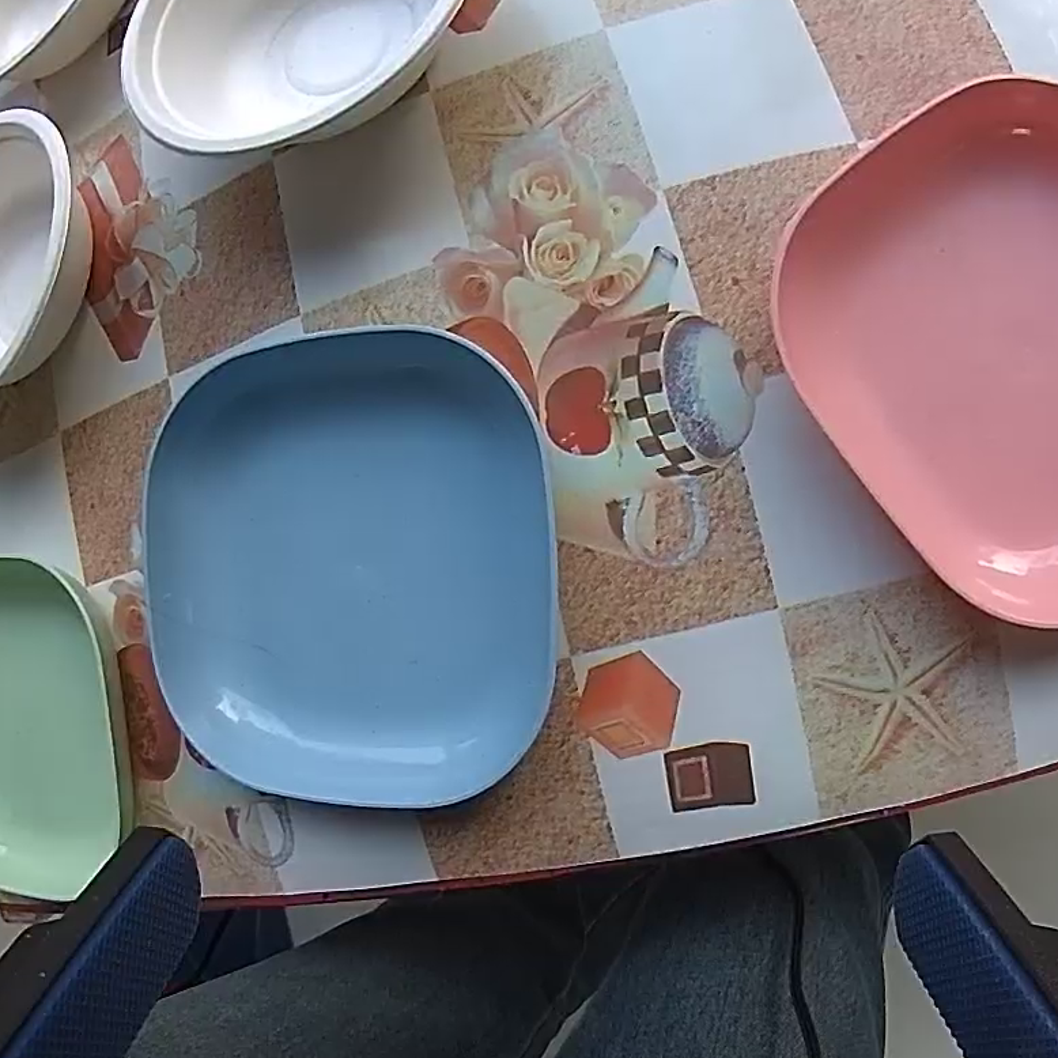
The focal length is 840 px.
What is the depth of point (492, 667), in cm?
21.5
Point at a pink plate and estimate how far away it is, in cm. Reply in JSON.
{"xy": [1030, 351], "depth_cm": 15.4}
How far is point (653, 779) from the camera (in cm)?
20.3
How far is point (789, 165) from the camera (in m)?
0.17
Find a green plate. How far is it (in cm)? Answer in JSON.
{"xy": [10, 718], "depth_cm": 25.7}
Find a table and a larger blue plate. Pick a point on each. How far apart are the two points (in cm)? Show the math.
Table: at (805, 4), depth ≈ 16.1 cm
Larger blue plate: at (348, 567), depth ≈ 22.4 cm
Difference in the image plane ≈ 18.0 cm
Depth difference = 22.4 − 16.1 = 6.3 cm
Distance = √(difference in the image plane² + depth difference²) = √(18.0² + 6.3²) = 19.1 cm
